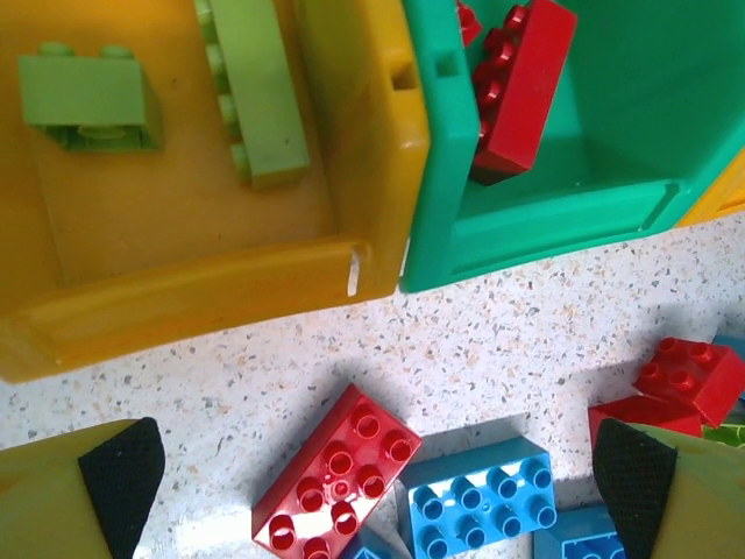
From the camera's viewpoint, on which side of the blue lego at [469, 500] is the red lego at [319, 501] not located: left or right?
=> Right
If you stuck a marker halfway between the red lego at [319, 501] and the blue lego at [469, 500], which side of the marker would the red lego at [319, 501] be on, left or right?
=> Left
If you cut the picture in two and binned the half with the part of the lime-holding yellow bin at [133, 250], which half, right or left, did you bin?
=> Left
